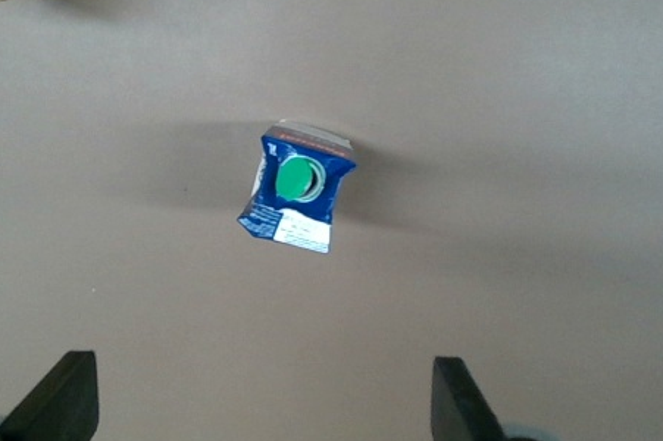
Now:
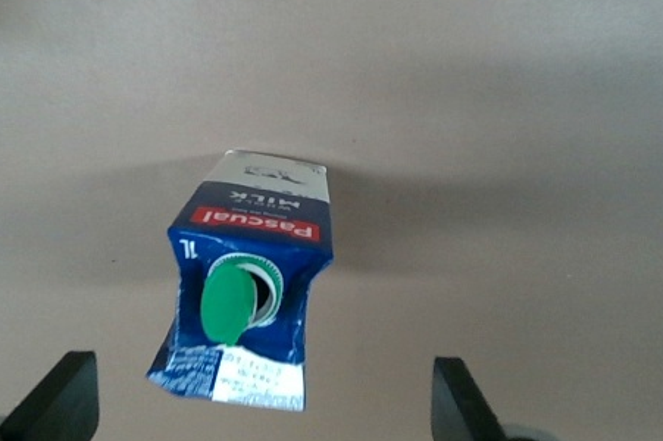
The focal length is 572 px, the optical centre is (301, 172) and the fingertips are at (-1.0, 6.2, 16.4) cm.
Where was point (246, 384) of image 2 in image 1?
[295, 232]
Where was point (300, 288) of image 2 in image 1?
[334, 182]
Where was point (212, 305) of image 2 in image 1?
[284, 178]
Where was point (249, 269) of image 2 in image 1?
[307, 163]
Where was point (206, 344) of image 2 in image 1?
[274, 207]
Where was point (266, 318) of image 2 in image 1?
[313, 195]
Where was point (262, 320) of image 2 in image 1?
[310, 196]
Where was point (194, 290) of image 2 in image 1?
[272, 173]
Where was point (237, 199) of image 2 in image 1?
[298, 134]
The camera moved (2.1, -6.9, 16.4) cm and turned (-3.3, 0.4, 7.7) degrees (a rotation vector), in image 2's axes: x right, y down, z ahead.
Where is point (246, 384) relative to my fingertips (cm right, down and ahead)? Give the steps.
In image 1: (295, 232)
Lens distortion: small
With the camera's turn undone = (295, 232) rotated by (3.3, -0.4, -7.7) degrees = (297, 199)
Parallax in y = 199 - 384 = -185 px
Pixels from centre = 199 - 172 = 27 px
Depth = (focal length * move down - pixels from centre * move ahead) / parallax = (572 * (-6.9) - 27 * 16.4) / (-185) = (-3946.8 - 442.8) / (-185) = -4389.6 / (-185) = 23.7 cm
Right of the camera = (x - centre x) * depth / focal length = (246 - 301) * 23.7 / 572 = -2.3 cm
Down from the camera = (y - centre y) * depth / focal length = (384 - 172) * 23.7 / 572 = 8.8 cm
From the fingertips = (right, down, depth) - fingertips = (-2.3, 8.8, 23.7) - (-1.0, 6.2, 16.4) = (-1.3, 2.6, 7.3) cm
If I closed now, would that point be between the fingertips? no
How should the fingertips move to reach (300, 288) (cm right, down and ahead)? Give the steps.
In image 1: (334, 182)
Lens distortion: small
With the camera's turn undone = (334, 182) rotated by (3.3, -0.4, -7.7) degrees = (329, 145)
Parallax in y = 145 - 288 = -143 px
Pixels from centre = 145 - 172 = -27 px
Depth = (focal length * move down - pixels from centre * move ahead) / parallax = (572 * (-6.9) - (-27) * 16.4) / (-143) = (-3946.8 - (-442.8)) / (-143) = -3504 / (-143) = 24.5 cm
Right of the camera = (x - centre x) * depth / focal length = (300 - 301) * 24.5 / 572 = 0.0 cm
Down from the camera = (y - centre y) * depth / focal length = (288 - 172) * 24.5 / 572 = 5.0 cm
From the fingertips = (right, down, depth) - fingertips = (0.0, 5.0, 24.5) - (-1.0, 6.2, 16.4) = (1.0, -1.2, 8.1) cm
If I closed now, would that point be between the fingertips? no
